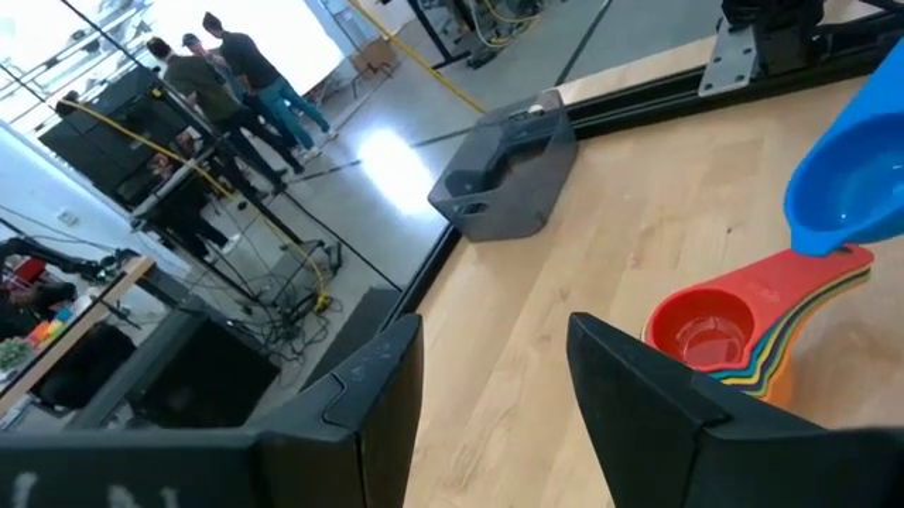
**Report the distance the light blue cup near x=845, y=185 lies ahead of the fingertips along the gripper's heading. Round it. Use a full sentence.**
For the fingertips to be even with the light blue cup near x=845, y=185, the arm must advance 8 centimeters.

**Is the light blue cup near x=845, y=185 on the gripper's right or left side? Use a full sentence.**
From the hand's current position, the light blue cup near x=845, y=185 is to the right.

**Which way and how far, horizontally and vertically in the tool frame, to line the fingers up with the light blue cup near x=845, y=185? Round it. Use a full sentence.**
To center the light blue cup near x=845, y=185 on the tool axis, the gripper moves 15 centimeters right and 2 centimeters up.

